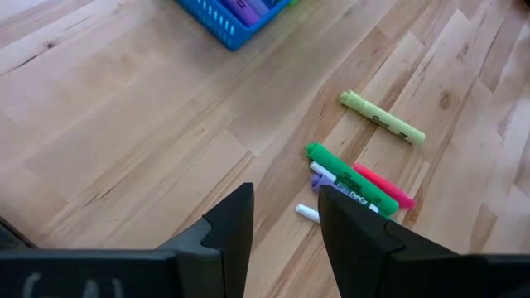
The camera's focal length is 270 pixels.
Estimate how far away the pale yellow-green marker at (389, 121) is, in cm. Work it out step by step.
True size: about 11.9 cm
Edges: (342, 94), (422, 141)
Size in the image = sqrt((422 - 342)^2 + (141 - 94)^2) = 93 px
Depth = focal length * true size / size in the image = 270 * 11.9 / 93 = 34.5 cm
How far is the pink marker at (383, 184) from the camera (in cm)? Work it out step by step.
True size: about 8.4 cm
Edges: (357, 163), (411, 207)
Size in the image = sqrt((411 - 357)^2 + (207 - 163)^2) = 70 px
Depth = focal length * true size / size in the image = 270 * 8.4 / 70 = 32.4 cm
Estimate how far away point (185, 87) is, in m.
0.269
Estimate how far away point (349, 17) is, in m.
0.375
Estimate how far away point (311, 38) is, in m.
0.341
